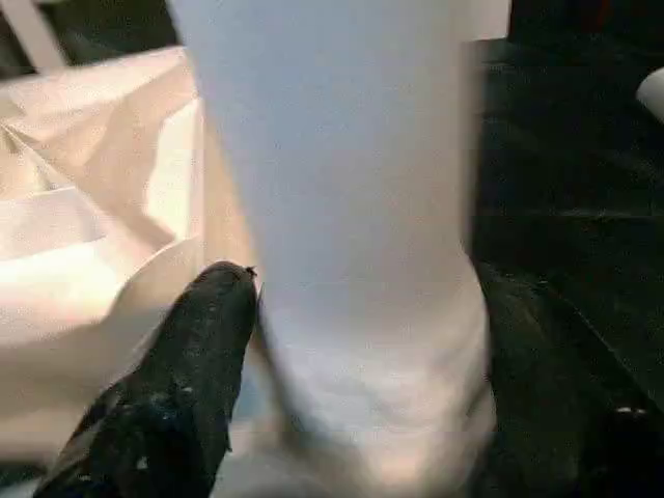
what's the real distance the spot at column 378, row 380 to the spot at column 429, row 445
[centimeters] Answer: 1.6 centimeters
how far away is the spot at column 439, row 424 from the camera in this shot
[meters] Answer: 0.073 meters
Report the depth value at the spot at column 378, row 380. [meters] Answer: 0.070 meters
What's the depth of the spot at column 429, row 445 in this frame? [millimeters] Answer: 73 millimeters
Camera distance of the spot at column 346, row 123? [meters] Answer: 0.054 meters
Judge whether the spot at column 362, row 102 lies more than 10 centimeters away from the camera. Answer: nope
